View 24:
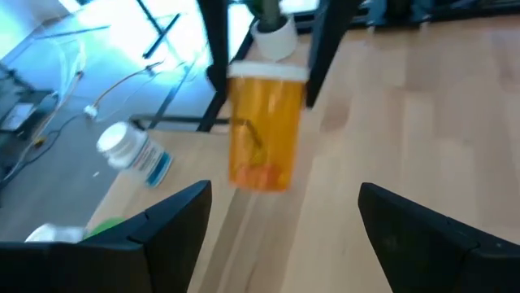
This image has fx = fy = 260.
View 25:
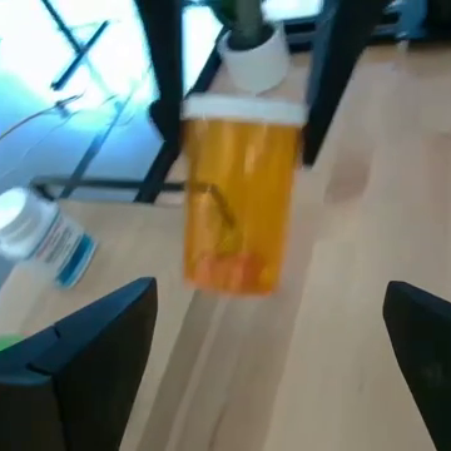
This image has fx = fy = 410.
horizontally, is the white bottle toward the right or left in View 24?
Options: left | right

left

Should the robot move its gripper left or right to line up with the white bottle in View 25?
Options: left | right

left

